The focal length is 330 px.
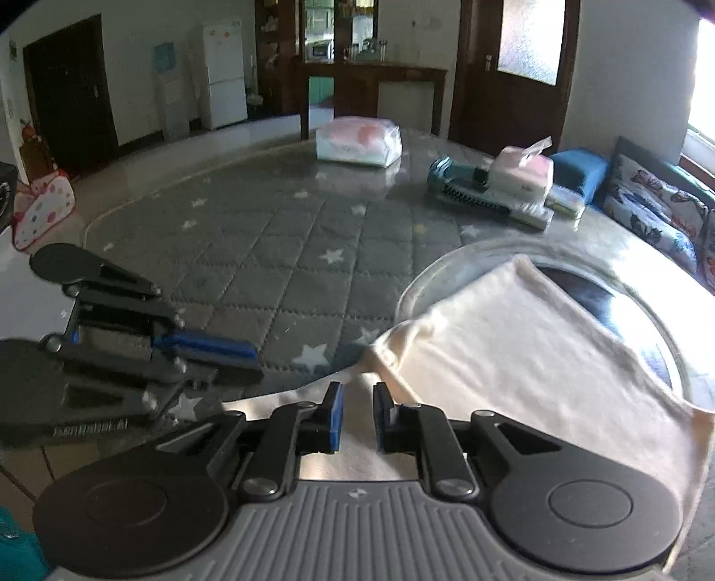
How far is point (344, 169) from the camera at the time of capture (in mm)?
483

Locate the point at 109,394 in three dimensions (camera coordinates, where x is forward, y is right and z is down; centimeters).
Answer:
(10.1, -9.8, 3.3)

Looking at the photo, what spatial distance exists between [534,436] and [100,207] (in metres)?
3.024

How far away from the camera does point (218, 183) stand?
0.451 m

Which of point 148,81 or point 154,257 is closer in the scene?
point 154,257

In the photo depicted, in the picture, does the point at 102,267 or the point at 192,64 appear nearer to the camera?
the point at 102,267

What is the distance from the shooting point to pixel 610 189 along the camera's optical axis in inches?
48.53

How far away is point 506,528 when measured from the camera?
0.039 metres

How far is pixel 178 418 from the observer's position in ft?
0.610

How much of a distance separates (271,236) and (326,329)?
0.486 ft

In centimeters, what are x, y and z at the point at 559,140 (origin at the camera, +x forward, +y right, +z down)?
(160.0, 126.6, -106.7)

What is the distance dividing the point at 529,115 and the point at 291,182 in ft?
7.249

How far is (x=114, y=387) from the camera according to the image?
0.107 m

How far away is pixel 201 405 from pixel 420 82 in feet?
8.615

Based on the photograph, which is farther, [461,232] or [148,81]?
[148,81]

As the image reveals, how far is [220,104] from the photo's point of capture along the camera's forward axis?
3.049 m

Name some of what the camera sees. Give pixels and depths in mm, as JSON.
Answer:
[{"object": "star-printed cover", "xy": [277, 250], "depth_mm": 321}, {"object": "turntable", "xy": [429, 277], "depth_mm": 297}, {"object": "tissue pack", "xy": [358, 141], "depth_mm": 469}, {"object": "teal brush", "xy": [460, 186], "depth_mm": 422}, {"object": "garment", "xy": [527, 340], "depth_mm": 244}]

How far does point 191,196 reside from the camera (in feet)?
1.393
